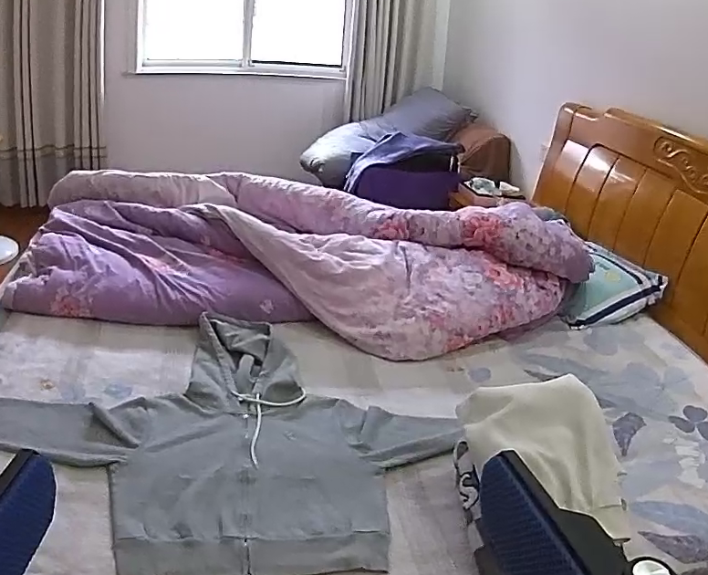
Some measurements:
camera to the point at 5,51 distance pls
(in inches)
I'd say 107.7 inches.
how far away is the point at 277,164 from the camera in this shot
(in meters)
3.603 meters from the camera.
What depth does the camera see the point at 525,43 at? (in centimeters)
It's 270.9 centimeters away.
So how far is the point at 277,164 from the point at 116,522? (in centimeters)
Somewhere around 309.3 centimeters.
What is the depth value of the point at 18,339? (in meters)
Somewhere near 1.122 meters.
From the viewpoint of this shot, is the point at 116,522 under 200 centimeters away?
yes
